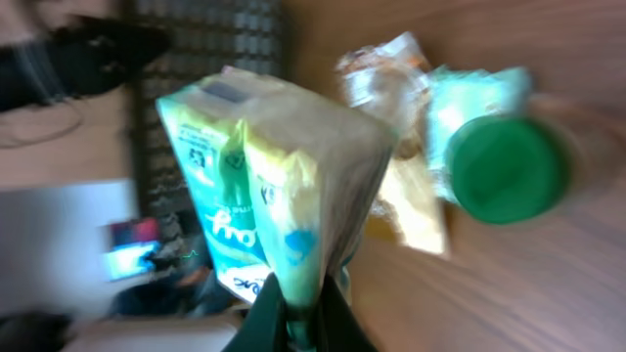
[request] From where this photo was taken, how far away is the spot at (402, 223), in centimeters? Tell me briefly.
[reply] The distance from the camera to the spot at (402, 223) is 31.5 centimeters.
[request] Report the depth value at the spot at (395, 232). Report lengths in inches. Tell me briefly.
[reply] The range from the camera to the spot at (395, 232) is 13.0 inches.
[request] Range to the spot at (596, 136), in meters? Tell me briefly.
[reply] From the viewpoint of this photo, the spot at (596, 136) is 0.207 meters away.
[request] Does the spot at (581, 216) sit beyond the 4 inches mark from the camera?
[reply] yes
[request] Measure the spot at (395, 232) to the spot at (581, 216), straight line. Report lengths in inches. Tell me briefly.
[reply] A string stretched from the spot at (395, 232) to the spot at (581, 216) would measure 6.0 inches.
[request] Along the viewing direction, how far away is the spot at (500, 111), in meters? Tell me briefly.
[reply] The distance between the lens and the spot at (500, 111) is 0.230 meters.
